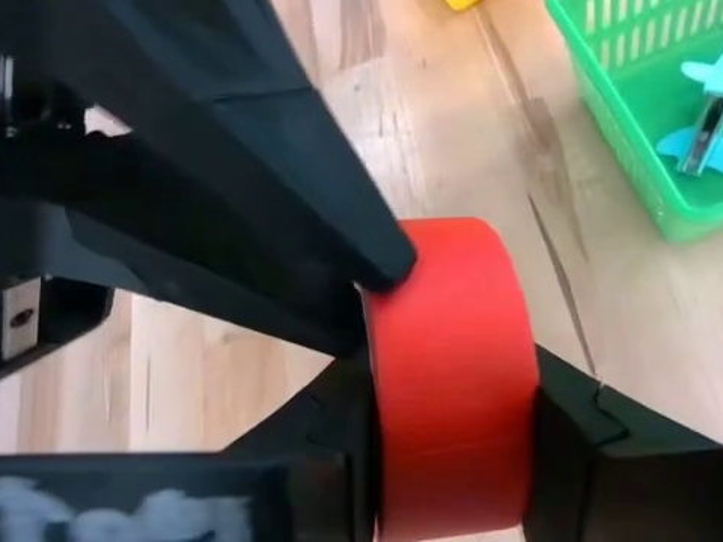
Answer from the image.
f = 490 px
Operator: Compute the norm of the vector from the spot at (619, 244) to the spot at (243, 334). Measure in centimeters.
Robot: About 18.0 centimeters apart.
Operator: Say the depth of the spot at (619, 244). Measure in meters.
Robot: 0.199 meters from the camera.
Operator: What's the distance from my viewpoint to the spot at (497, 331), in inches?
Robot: That's 3.1 inches.
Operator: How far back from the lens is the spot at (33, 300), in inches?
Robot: The spot at (33, 300) sits about 4.9 inches away.
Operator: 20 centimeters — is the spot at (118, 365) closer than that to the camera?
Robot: nope
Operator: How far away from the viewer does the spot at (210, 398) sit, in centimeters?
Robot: About 24.5 centimeters.
